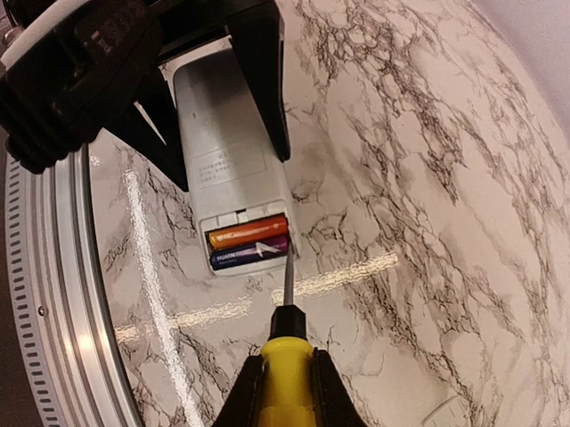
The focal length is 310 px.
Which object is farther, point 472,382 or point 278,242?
point 472,382

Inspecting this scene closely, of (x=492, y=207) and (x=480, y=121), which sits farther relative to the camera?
(x=480, y=121)

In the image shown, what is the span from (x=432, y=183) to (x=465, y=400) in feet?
0.82

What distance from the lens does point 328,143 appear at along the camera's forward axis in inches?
12.53

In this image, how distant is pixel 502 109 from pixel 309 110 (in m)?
0.30

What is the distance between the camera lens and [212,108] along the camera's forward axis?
15.5 centimetres

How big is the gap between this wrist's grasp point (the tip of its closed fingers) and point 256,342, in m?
0.18

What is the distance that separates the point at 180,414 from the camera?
0.24 m

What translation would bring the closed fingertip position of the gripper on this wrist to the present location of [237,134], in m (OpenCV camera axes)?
(-0.024, -0.091, 0.063)

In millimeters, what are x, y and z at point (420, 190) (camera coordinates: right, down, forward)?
(156, -23, 310)

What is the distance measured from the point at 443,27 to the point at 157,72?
473 millimetres

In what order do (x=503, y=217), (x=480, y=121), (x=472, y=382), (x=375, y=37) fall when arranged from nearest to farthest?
(x=472, y=382) < (x=503, y=217) < (x=480, y=121) < (x=375, y=37)

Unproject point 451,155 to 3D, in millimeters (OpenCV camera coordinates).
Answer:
(209, -68, 326)

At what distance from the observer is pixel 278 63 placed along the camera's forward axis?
117 millimetres

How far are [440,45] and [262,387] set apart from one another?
49.8 centimetres

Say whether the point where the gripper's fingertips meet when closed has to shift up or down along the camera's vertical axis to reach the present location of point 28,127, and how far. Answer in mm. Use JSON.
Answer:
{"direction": "up", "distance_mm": 68}

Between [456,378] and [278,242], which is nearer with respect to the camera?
[278,242]

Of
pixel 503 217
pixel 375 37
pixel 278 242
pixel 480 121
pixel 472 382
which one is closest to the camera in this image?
pixel 278 242

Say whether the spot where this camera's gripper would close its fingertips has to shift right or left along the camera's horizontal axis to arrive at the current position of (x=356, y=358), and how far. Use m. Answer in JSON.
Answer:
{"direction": "right", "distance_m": 0.072}

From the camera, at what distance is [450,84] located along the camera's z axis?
0.36 m

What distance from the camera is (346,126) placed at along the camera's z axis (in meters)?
0.33

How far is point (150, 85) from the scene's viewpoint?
15.7 centimetres

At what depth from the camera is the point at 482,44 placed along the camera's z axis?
0.40 m

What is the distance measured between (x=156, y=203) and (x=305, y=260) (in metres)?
0.16

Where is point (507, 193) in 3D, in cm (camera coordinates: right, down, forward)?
(29.4, -2.3, 31.8)

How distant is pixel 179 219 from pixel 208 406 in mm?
182

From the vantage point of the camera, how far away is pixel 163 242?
0.28 m
